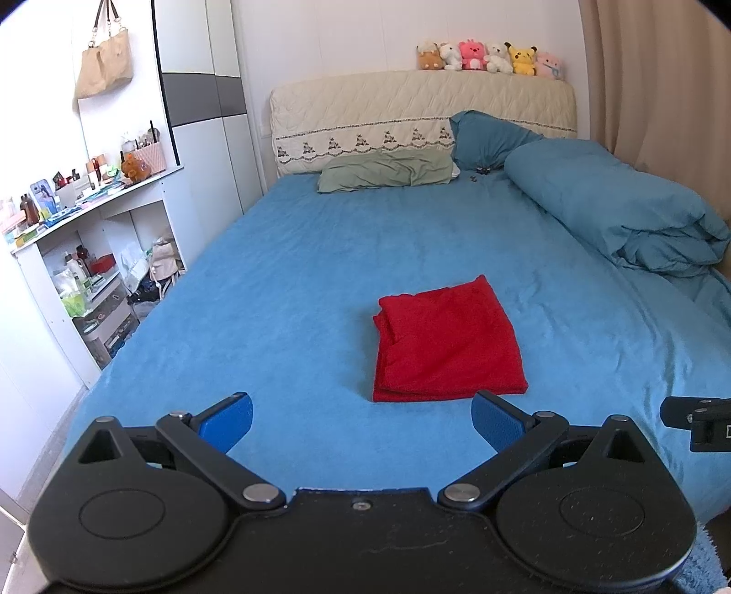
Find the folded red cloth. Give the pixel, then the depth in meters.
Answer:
[445, 343], 0.520 m
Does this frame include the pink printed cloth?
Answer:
no
